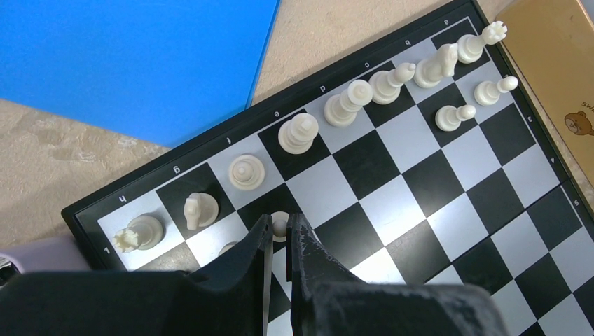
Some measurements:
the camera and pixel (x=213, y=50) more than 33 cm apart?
no
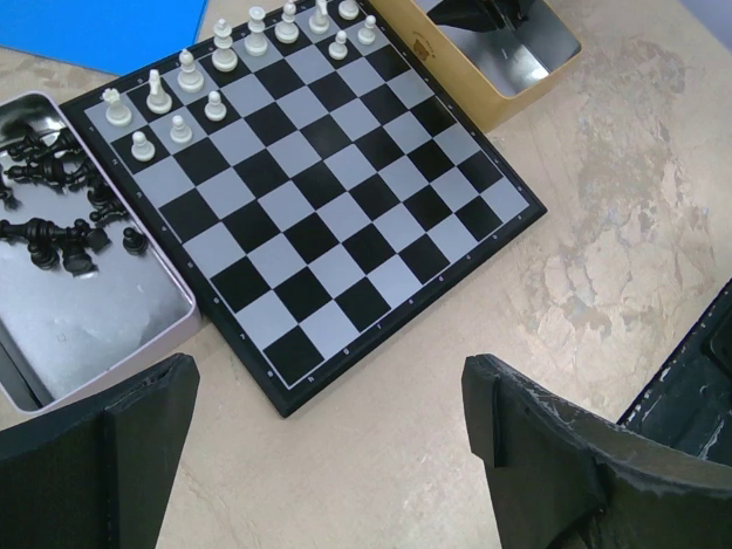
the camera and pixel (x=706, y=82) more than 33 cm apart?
yes
